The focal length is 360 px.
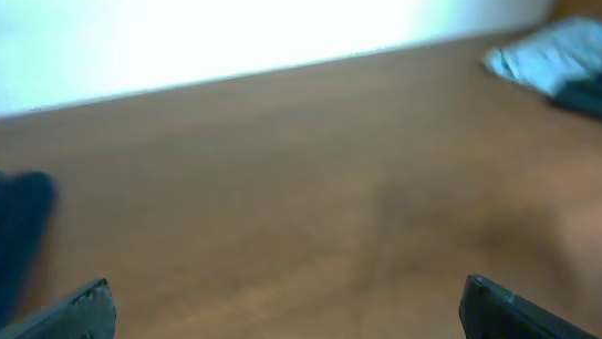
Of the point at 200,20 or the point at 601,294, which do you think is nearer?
the point at 601,294

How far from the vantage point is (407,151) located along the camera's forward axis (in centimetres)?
46.5

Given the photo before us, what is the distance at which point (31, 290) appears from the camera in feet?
0.952

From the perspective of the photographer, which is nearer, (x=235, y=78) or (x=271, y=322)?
(x=271, y=322)

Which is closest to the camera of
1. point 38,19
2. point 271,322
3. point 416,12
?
point 271,322

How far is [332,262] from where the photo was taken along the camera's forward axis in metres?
0.323

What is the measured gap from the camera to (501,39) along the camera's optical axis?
828 millimetres

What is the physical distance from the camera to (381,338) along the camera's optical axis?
0.884 ft

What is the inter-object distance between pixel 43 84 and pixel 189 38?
8.93 inches

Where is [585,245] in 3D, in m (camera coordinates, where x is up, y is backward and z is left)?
(-0.072, -0.348, -0.272)

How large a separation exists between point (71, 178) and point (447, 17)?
770 mm

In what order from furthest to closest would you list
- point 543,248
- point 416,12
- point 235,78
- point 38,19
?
point 416,12 → point 235,78 → point 38,19 → point 543,248

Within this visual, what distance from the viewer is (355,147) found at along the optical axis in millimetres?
467

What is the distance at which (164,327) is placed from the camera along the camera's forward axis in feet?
0.887

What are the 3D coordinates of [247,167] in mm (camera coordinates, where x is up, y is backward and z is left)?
(2, -430, 65)

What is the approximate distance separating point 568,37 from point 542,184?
0.443 metres

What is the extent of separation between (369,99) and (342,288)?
354 mm

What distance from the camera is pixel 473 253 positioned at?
1.103ft

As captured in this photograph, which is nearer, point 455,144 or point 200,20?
point 455,144

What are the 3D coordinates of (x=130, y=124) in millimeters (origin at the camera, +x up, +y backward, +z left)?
(63, -500, 242)

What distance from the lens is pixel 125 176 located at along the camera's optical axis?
1.348ft

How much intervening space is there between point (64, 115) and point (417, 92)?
550 mm

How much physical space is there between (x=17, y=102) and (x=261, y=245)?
1.498ft
